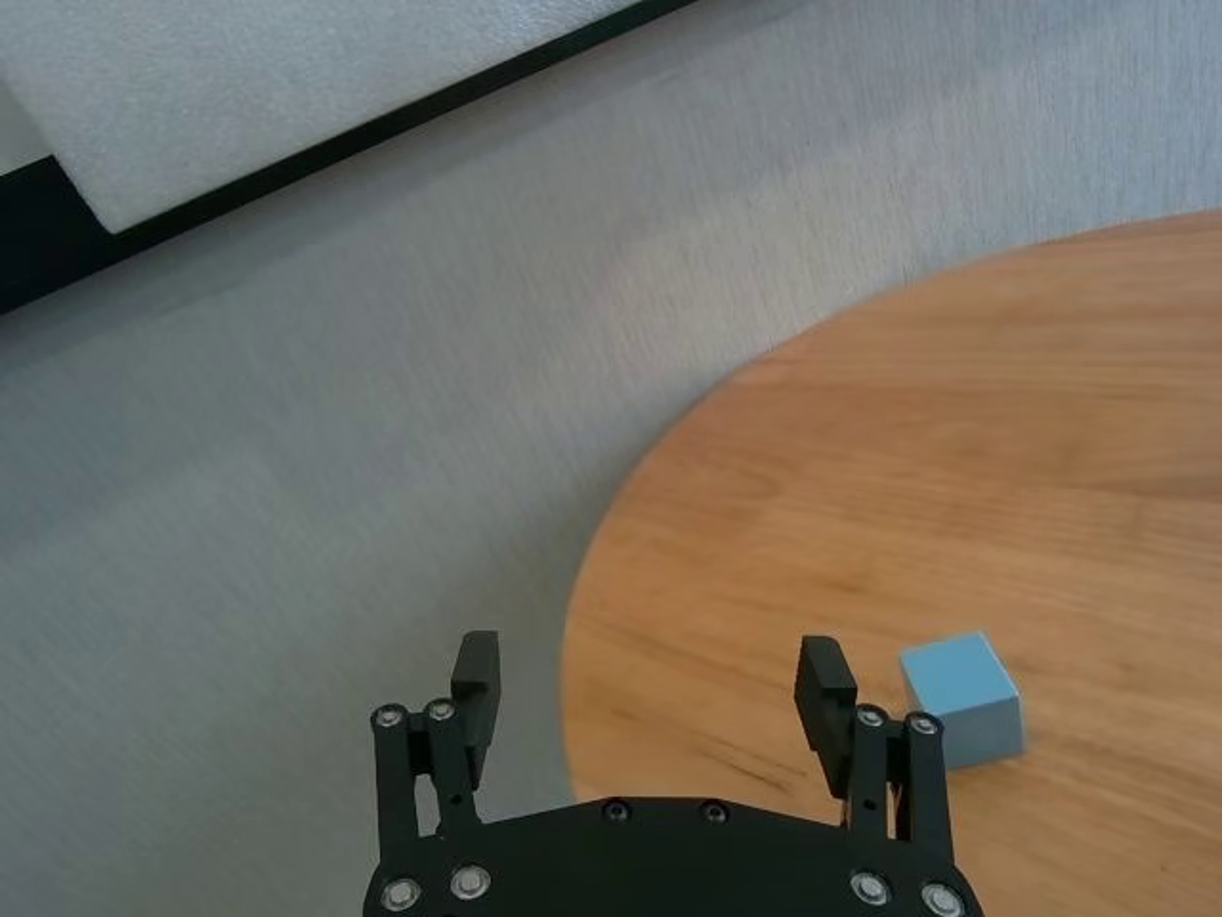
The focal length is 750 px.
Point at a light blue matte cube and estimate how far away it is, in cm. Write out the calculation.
Pixel: (957, 679)
Edges: (950, 641), (980, 763)
Span in the image = sqrt((980 - 950)**2 + (763 - 641)**2) = 126 px
True span ~ 4.1 cm
Distance = focal length * true span / span in the image = 750 * 4.1 / 126 = 24.4 cm
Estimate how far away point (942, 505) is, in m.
0.37
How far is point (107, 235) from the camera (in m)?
0.39
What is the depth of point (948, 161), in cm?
56.1
